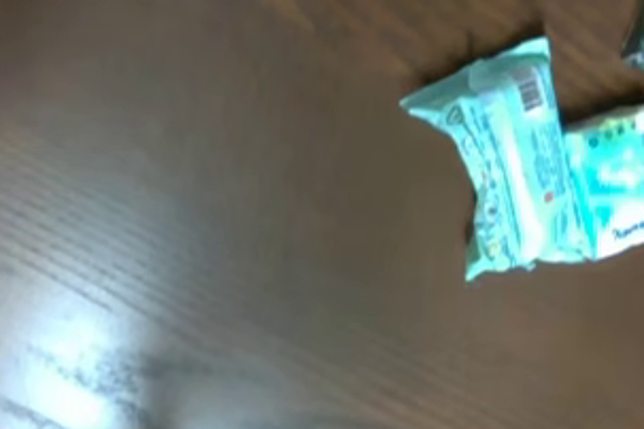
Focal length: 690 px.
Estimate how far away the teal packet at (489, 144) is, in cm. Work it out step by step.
Real size ≈ 10.8 cm
Opposite edges: (473, 64), (514, 268)
Size in pixels = √((514 − 473)² + (268 − 64)²) = 208 px
Depth = focal length × real size / size in pixels = 690 × 10.8 / 208 = 35.8 cm
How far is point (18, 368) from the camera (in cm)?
36.2
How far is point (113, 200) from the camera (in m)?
0.354
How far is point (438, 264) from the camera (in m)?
0.394
